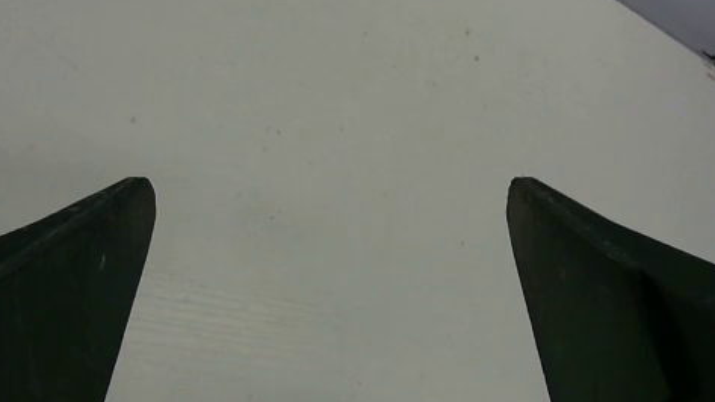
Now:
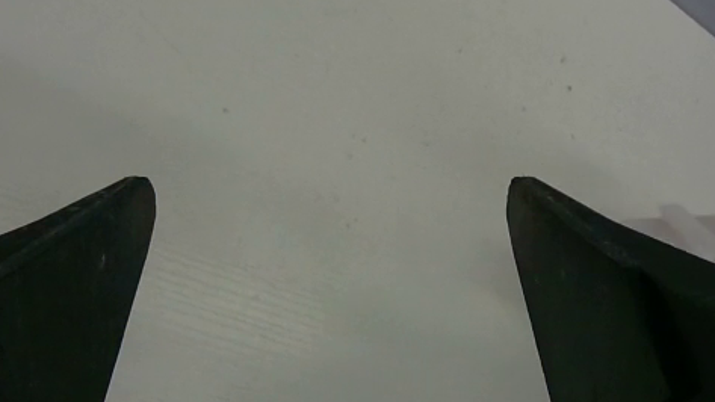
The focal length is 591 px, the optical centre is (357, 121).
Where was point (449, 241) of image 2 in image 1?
[374, 219]
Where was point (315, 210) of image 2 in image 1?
[236, 207]
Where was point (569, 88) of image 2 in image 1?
[476, 59]
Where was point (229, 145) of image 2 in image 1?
[140, 154]
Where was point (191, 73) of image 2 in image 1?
[92, 87]
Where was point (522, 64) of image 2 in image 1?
[428, 41]
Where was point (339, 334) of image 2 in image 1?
[275, 323]
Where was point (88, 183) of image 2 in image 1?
out of view
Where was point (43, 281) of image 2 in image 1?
on the gripper
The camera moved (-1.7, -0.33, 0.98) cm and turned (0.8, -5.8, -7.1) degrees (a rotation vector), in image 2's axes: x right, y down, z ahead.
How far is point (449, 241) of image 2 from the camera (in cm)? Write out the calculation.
In image 1: (374, 219)
Lens distortion: small
Without the rotation = (374, 219) rotated by (-0.8, 5.8, 7.1) degrees = (421, 233)
Disparity in x = 421 - 449 = -28 px
Pixels from centre = 421 - 357 = 64 px
Depth = (focal length * move right - pixels from centre * move ahead) / disparity = (591 * (-1.7) - 64 * 0.98) / (-28) = (-1004.7 - 62.72) / (-28) = -1067.42 / (-28) = 38.1 cm
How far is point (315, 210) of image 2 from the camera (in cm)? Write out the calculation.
In image 1: (236, 207)
Lens distortion: small
Without the rotation = (236, 207) rotated by (-0.8, 5.8, 7.1) degrees = (287, 202)
Disparity in x = 287 - 315 = -28 px
Pixels from centre = 287 - 357 = -70 px
Depth = (focal length * move right - pixels from centre * move ahead) / disparity = (591 * (-1.7) - (-70) * 0.98) / (-28) = (-1004.7 - (-68.6)) / (-28) = -936.1 / (-28) = 33.4 cm
